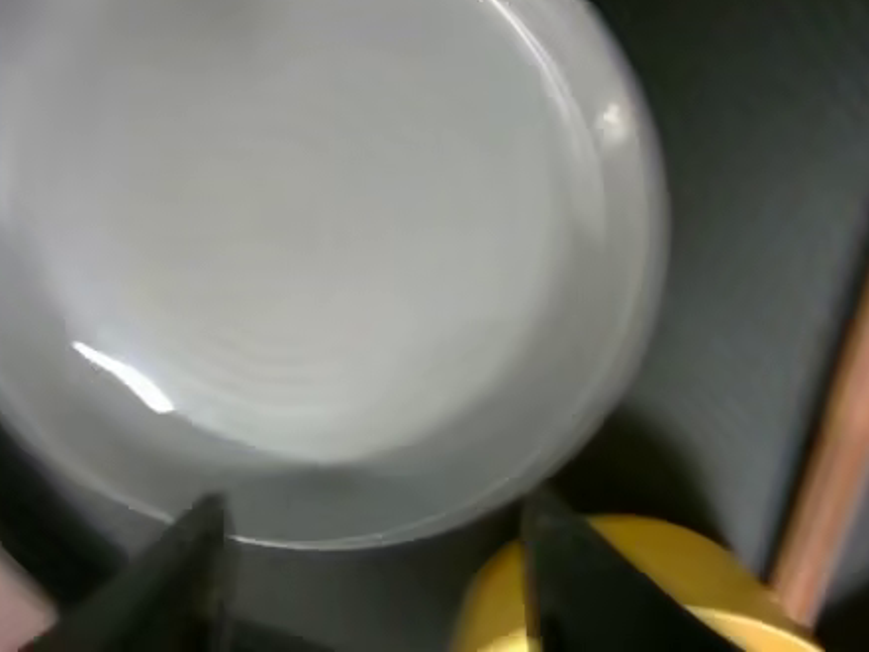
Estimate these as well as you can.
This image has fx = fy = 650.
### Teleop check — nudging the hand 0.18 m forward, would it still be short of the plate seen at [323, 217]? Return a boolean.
false

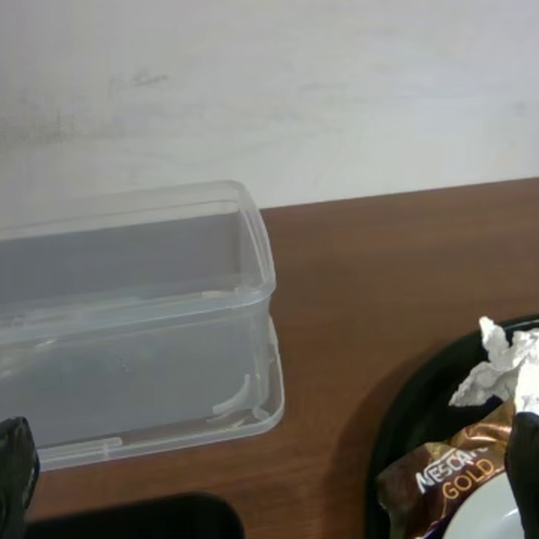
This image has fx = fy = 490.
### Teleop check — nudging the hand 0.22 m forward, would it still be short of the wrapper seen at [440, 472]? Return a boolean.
false

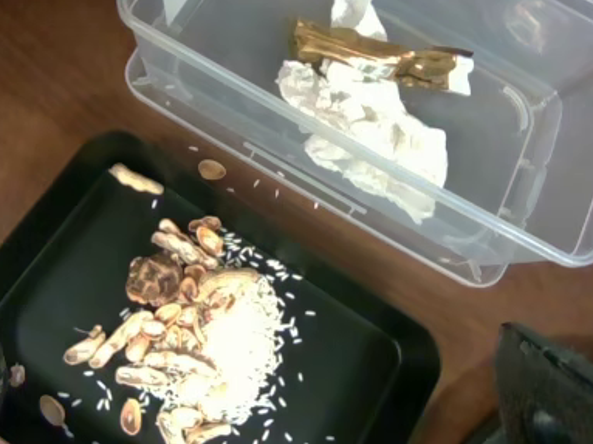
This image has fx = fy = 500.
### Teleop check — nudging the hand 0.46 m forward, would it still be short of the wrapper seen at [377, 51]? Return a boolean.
false

